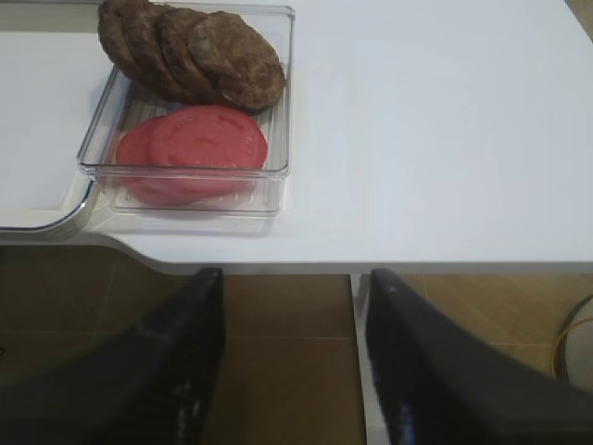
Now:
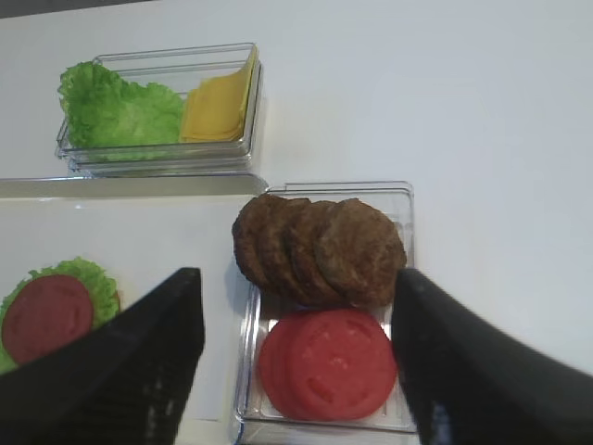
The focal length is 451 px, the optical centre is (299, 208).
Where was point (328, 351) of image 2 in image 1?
[194, 135]
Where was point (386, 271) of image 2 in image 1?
[264, 80]
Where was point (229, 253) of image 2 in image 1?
[97, 77]
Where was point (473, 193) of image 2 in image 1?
[353, 48]
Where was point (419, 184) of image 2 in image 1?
[303, 38]
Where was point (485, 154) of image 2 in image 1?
[366, 22]
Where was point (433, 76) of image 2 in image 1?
out of view
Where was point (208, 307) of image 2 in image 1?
[64, 118]
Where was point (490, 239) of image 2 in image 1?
[365, 80]
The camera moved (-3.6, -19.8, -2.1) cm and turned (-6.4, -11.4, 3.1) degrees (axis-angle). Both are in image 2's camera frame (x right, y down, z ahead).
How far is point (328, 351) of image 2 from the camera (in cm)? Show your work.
In image 1: (194, 135)
Lens distortion: small
Without the rotation = (194, 135) rotated by (6.4, 11.4, -3.1) degrees = (279, 88)
Parallax in y = 88 − 351 = -263 px
Pixels from centre = 88 − 208 = -120 px
Depth = (focal length × move down − pixels from centre × move ahead) ÷ parallax = (451 × (-19.8) − (-120) × (-2.1)) ÷ (-263) = (-8929.8 − 252) ÷ (-263) = -9181.8 ÷ (-263) = 34.9 cm
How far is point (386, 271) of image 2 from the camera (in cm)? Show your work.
In image 1: (264, 80)
Lens distortion: small
Without the rotation = (264, 80) rotated by (6.4, 11.4, -3.1) degrees = (346, 23)
Parallax in y = 23 − 271 = -248 px
Pixels from centre = 23 − 208 = -185 px
Depth = (focal length × move down − pixels from centre × move ahead) ÷ parallax = (451 × (-19.8) − (-185) × (-2.1)) ÷ (-248) = (-8929.8 − 388.5) ÷ (-248) = -9318.3 ÷ (-248) = 37.6 cm
